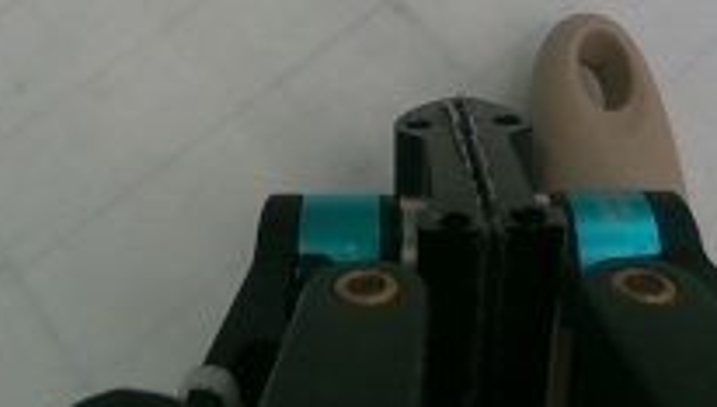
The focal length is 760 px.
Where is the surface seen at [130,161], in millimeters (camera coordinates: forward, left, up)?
(113, 34, 6)

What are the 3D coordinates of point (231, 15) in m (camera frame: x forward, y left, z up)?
(0.119, 0.020, 0.030)

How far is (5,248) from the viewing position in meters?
0.110

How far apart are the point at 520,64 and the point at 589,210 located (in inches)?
1.63

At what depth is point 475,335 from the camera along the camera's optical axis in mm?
77

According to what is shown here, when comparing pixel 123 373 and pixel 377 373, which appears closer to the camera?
pixel 377 373

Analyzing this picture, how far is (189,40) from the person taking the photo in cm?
11.8

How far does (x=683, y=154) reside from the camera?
0.351 feet

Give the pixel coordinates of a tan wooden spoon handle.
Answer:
(603, 95)

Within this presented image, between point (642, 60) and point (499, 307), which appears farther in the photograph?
point (642, 60)

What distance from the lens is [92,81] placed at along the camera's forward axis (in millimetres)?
117

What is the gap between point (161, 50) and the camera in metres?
0.118

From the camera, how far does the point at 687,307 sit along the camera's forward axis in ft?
0.216

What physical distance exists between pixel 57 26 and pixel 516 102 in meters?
0.073

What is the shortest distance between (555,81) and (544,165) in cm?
1.1

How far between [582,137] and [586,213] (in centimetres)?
1.7

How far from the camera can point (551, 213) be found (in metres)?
0.076
